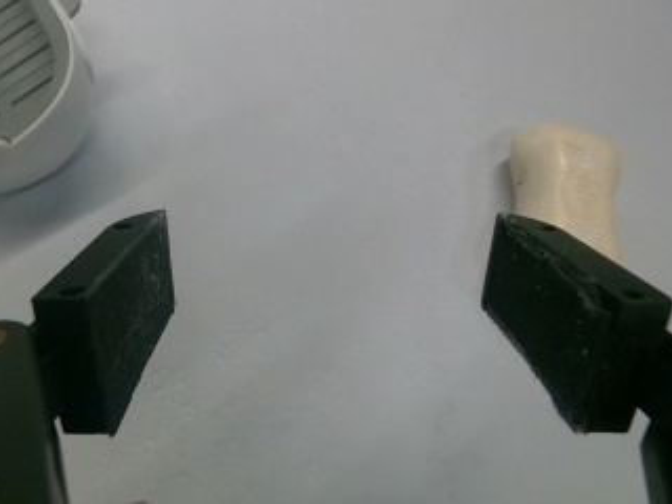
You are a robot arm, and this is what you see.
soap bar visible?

Yes.

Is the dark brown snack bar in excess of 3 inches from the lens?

The camera can't see the dark brown snack bar from here.

